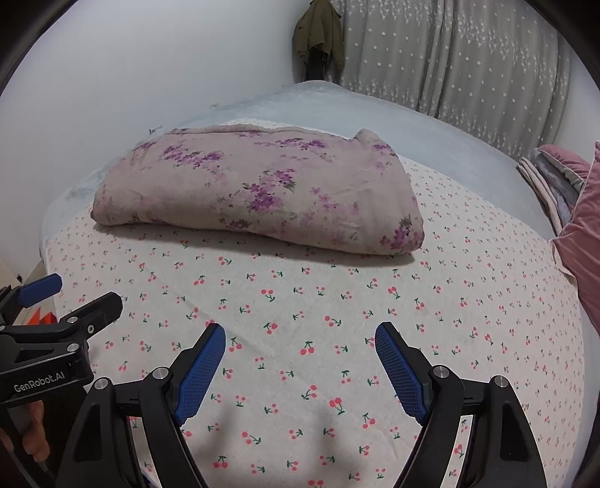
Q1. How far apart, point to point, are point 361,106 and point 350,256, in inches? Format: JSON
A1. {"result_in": 43.1}

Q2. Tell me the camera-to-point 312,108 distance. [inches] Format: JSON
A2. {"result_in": 34.5}

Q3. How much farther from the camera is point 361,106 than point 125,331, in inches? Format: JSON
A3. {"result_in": 30.9}

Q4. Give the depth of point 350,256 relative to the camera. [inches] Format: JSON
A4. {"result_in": 11.7}

